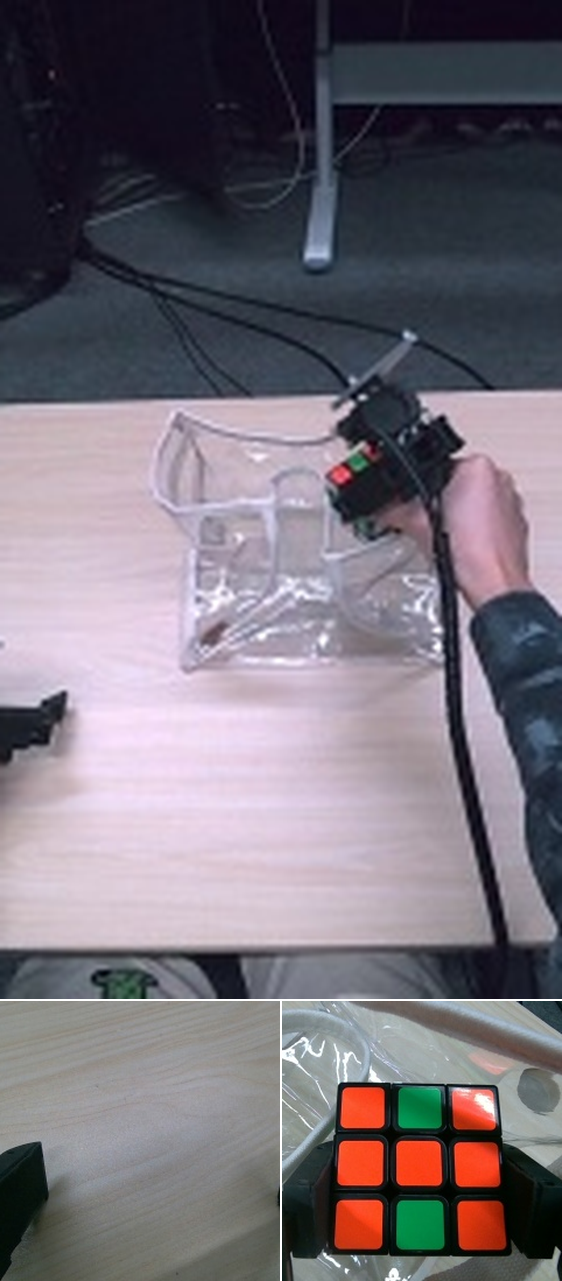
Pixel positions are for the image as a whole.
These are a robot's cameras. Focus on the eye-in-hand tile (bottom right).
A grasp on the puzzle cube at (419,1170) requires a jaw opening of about 5 centimeters.
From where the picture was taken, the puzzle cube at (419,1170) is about 8 centimeters away.
